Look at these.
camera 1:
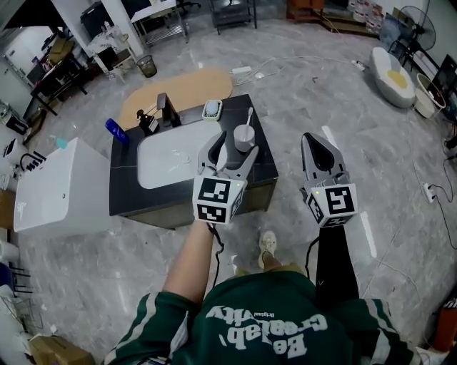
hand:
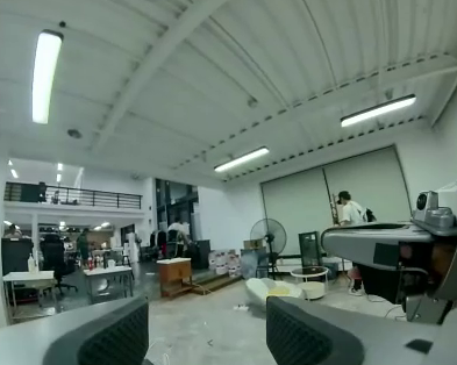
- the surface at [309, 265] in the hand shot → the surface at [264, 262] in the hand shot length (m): 1.12
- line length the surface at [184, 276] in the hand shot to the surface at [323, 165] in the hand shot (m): 4.18
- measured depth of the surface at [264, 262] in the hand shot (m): 4.00
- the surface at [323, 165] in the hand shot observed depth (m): 4.21
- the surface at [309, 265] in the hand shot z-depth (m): 3.28
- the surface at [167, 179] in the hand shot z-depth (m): 3.99
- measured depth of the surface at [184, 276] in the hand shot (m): 3.18
